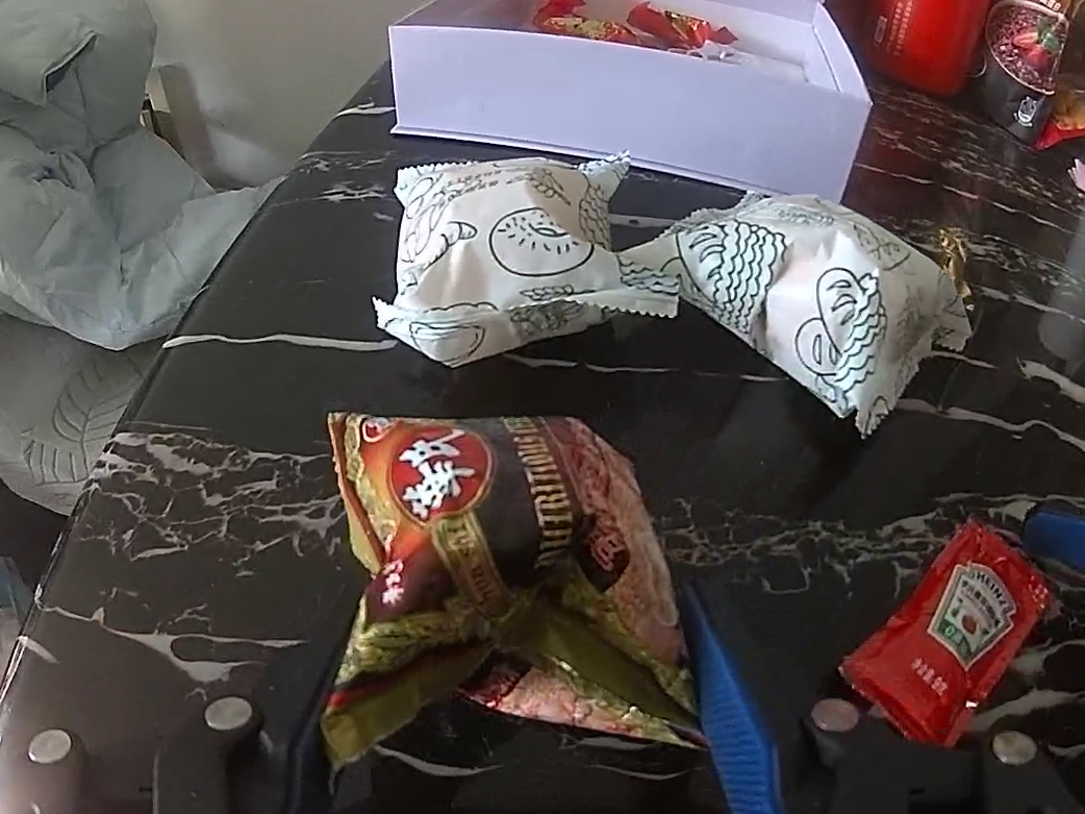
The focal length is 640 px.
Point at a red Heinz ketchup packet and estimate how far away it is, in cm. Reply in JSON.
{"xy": [938, 655], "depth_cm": 12.9}
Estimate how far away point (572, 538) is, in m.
0.102
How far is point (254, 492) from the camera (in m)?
0.168
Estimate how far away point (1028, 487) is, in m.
0.171
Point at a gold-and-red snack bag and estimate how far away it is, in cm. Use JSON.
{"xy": [504, 542], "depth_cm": 9.6}
